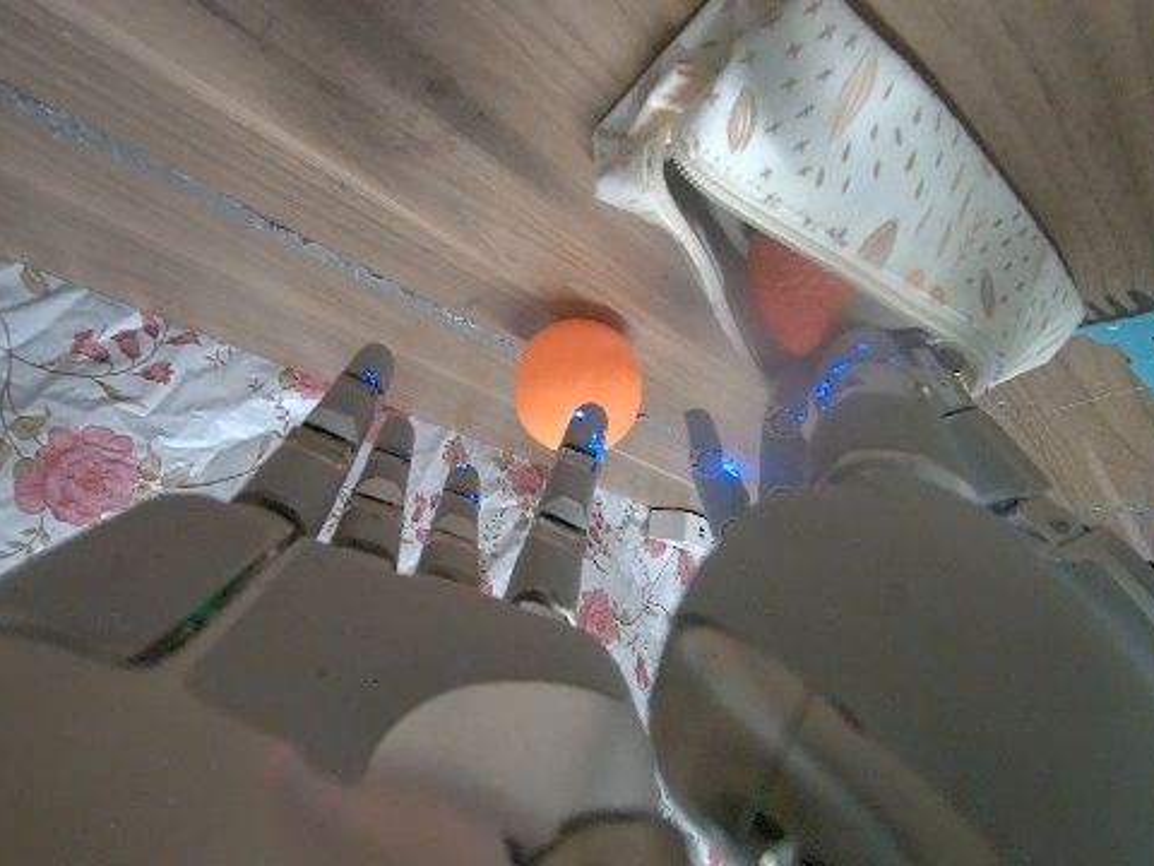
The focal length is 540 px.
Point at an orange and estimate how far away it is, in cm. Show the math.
Location: (578, 369)
Endpoints: (515, 383), (640, 383)
Size in pixels = 640 − 515 = 125 px
Actual size ≈ 6.9 cm
Depth = focal length × actual size ÷ size in pixels = 540 × 6.9 ÷ 125 = 29.8 cm
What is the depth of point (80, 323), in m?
0.45
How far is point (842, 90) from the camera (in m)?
0.13
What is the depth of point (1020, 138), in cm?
15.5
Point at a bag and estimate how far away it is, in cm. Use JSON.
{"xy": [780, 131], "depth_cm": 13.3}
